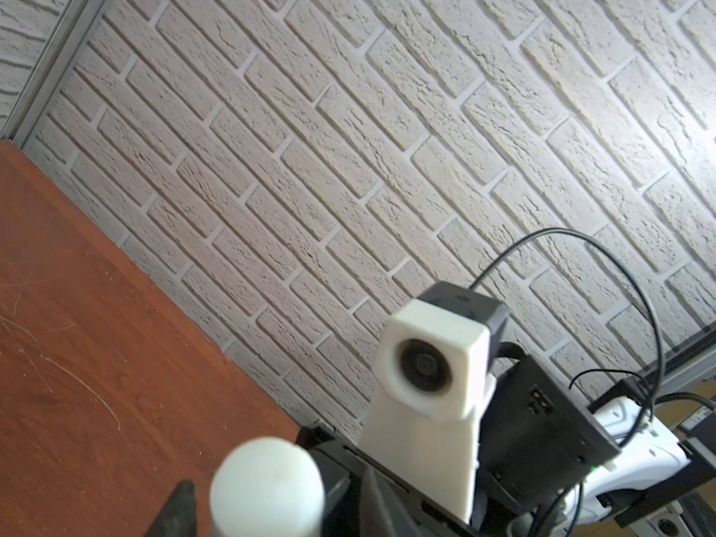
The camera is separated from the spot at (610, 170) by 63.7 cm.
Seen from the camera, the spot at (628, 373) lies at a depth of 74.2 cm.
Between the spot at (55, 340) and the spot at (159, 100), the one that comes first in depth is the spot at (55, 340).
